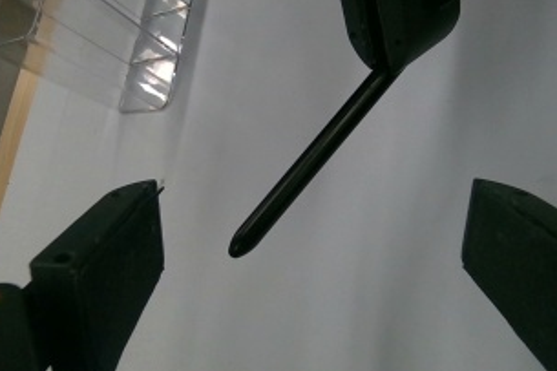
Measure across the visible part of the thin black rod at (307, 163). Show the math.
Physical size ≈ 7.4 cm
Endpoints: (232, 254), (388, 69)
Size in pixels = √((388 − 232)² + (254 − 69)²) = 242 px
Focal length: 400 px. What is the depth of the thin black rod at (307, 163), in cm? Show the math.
Distance from the camera = focal length × physical size / size in pixels = 400 × 7.4 / 242 = 12.2 cm
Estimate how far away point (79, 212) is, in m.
0.312
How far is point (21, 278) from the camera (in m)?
0.330
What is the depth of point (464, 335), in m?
0.161
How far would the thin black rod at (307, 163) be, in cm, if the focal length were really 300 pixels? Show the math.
Distance from the camera = focal length × physical size / size in pixels = 300 × 7.4 / 242 = 9.2 cm
